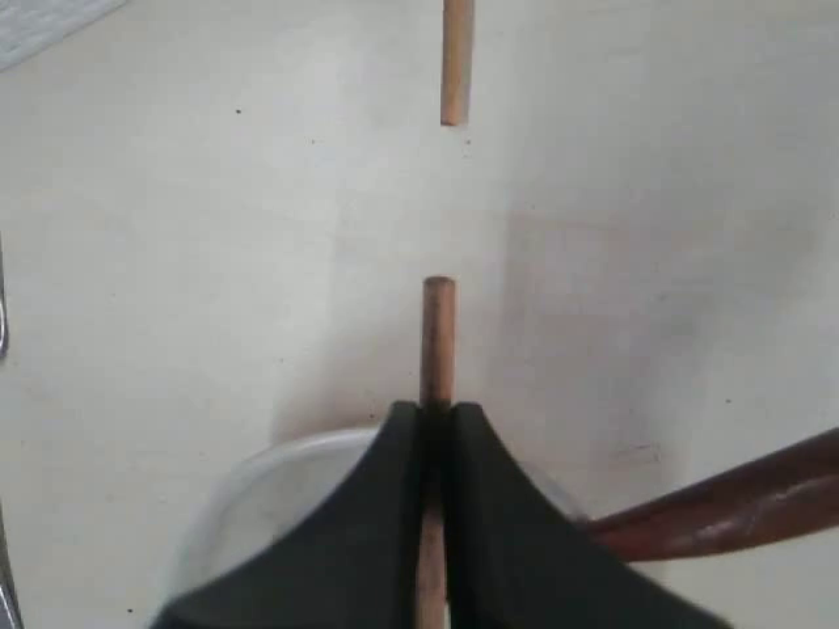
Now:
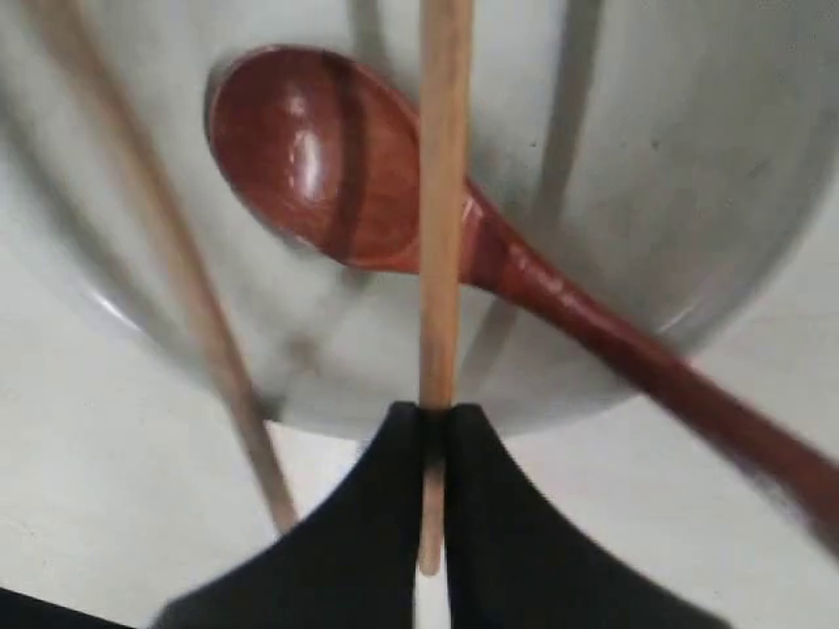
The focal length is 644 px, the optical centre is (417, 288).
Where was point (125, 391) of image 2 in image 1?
out of view
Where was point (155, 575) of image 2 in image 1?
out of view
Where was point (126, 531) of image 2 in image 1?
out of view
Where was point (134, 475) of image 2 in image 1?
out of view
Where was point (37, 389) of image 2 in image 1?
out of view
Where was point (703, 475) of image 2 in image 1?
out of view
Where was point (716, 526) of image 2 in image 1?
out of view
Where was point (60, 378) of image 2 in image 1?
out of view
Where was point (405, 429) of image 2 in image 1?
on the gripper
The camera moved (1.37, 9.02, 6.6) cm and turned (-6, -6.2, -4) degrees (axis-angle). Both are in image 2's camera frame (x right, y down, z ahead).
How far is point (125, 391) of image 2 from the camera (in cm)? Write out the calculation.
Same point in image 1: out of view, so can't triangulate
Estimated depth ~ 20.2 cm
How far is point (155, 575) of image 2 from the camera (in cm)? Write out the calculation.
Same point in image 1: out of view, so can't triangulate
Estimated depth ~ 22.5 cm
